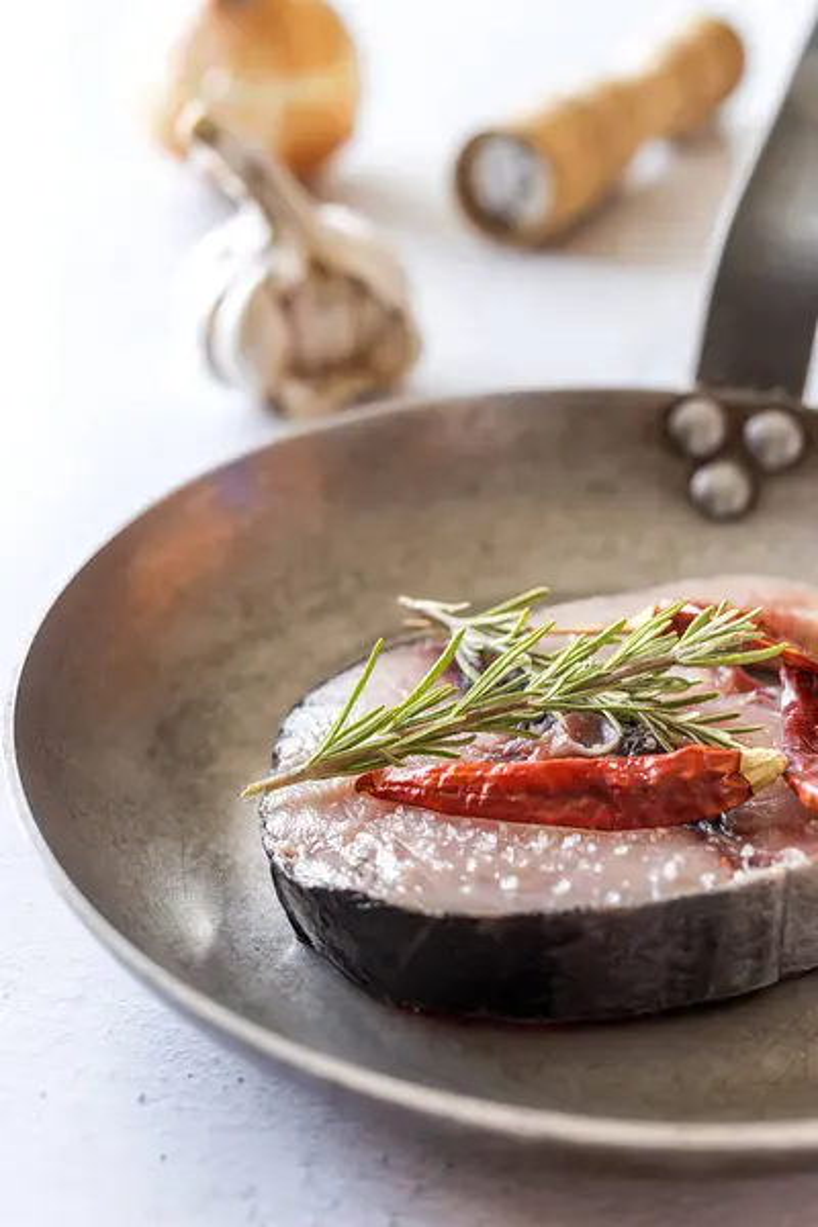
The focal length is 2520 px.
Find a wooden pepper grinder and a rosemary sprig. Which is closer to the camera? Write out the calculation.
Wooden pepper grinder: pixel (594, 138), depth: about 76.5 cm
Rosemary sprig: pixel (542, 688), depth: about 48.4 cm
Compare the depths: 48.4 < 76.5
Closer: rosemary sprig
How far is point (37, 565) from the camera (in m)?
0.635
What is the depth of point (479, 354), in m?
0.727
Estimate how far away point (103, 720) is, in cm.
51.7
